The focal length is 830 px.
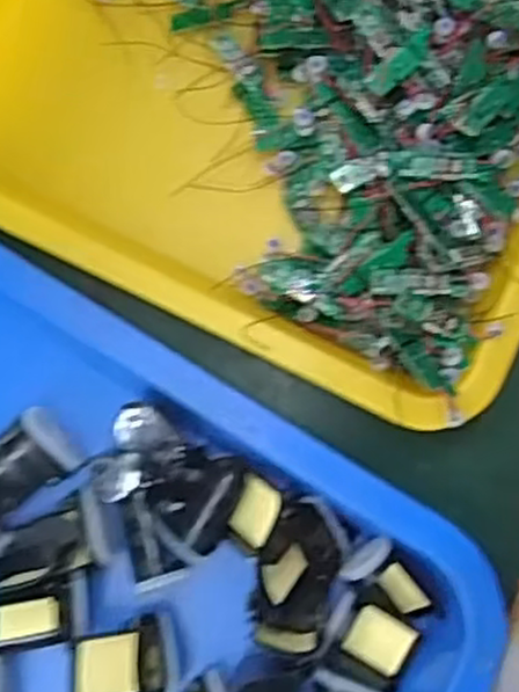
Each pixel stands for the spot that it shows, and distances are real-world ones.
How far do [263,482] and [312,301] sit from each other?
87mm

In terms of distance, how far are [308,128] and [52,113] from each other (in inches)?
5.12

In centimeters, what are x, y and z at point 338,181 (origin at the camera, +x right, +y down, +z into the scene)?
(3.8, -8.0, 39.1)

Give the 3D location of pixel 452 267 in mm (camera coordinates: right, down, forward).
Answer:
(90, -38, 381)

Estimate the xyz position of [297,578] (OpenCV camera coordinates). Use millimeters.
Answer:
(17, 101, 386)

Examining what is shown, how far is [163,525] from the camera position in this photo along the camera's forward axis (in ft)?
1.28

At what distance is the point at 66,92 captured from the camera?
16.35 inches

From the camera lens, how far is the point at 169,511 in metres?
0.40

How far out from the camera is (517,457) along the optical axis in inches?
15.64

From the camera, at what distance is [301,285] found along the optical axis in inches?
15.70

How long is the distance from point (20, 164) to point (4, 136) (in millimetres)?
16

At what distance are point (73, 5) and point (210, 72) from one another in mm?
81

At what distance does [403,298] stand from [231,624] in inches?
6.58

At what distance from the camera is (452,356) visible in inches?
14.84

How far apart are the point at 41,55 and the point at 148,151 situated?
0.07 m

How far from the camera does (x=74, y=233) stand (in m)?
0.40

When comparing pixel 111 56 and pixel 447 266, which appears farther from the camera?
pixel 111 56

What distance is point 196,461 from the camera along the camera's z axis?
405 millimetres

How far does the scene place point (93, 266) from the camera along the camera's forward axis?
1.294 ft
